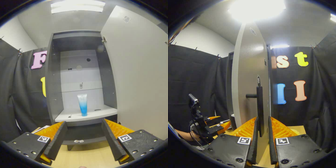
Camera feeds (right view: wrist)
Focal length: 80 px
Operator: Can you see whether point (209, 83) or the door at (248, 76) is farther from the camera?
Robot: Point (209, 83)
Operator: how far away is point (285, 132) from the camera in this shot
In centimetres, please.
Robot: About 7.4 cm
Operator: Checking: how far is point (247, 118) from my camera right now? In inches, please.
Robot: About 6.1 in
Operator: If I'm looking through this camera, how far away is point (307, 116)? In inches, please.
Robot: About 27.1 in
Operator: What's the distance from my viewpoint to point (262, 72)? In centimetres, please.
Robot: About 31.4 cm
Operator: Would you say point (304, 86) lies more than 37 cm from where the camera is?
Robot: Yes
